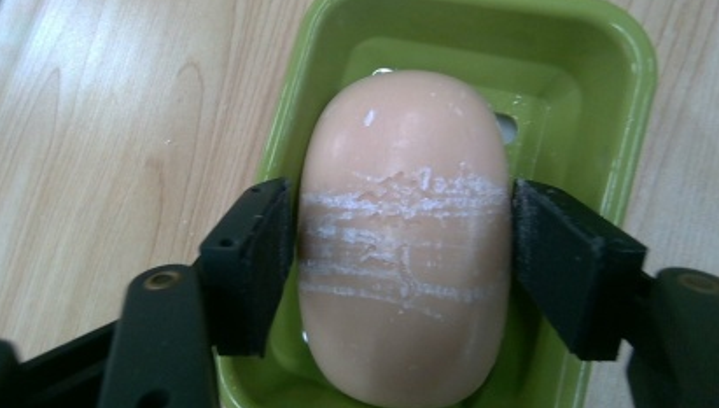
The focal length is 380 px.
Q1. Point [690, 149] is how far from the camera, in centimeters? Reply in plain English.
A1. The camera is separated from point [690, 149] by 11.7 cm.

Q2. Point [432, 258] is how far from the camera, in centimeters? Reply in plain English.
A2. The camera is separated from point [432, 258] by 8.1 cm.

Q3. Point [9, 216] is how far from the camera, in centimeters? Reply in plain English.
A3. The camera is separated from point [9, 216] by 16.5 cm.

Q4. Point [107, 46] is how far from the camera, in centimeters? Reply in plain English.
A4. The camera is separated from point [107, 46] by 16.3 cm.

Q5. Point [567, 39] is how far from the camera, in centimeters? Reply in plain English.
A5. The camera is separated from point [567, 39] by 10.6 cm.

